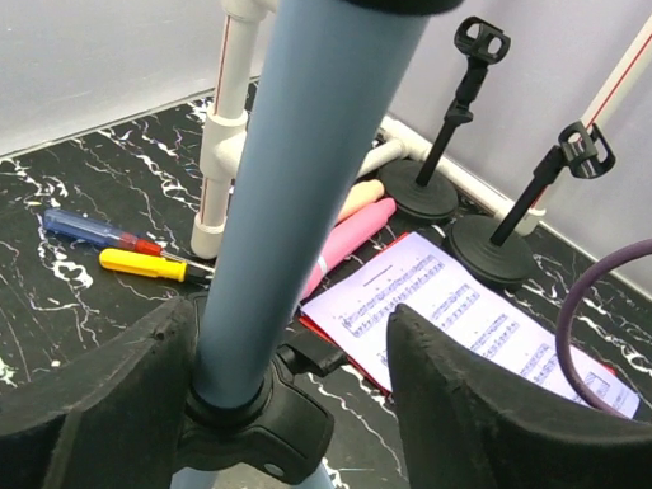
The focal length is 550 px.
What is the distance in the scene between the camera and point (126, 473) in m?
0.089

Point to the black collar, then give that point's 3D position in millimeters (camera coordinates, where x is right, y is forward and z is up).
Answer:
(257, 423), at (-19, 149, -49)

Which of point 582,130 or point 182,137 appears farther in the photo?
point 182,137

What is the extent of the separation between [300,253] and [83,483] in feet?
0.192

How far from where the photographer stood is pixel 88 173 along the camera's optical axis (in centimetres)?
60.1

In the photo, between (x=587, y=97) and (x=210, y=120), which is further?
(x=587, y=97)

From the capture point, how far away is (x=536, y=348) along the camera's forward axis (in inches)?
23.62

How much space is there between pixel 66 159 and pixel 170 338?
56.5 centimetres

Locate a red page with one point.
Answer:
[375, 323]

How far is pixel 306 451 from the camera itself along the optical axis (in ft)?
0.522

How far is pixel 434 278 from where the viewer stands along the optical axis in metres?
0.632

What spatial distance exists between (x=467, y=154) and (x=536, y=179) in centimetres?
27.1

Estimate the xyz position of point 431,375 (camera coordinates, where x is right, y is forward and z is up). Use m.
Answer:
(0.019, 0.101, -0.024)

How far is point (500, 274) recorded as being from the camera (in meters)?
0.647

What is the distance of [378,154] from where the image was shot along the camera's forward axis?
0.731 m

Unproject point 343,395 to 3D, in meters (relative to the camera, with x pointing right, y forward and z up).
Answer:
(0.015, 0.495, -0.136)

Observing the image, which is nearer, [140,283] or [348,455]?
[348,455]

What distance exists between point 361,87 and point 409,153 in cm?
70.8

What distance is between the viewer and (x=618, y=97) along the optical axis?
59.0 centimetres

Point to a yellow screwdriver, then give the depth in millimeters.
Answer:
[144,266], 515 millimeters
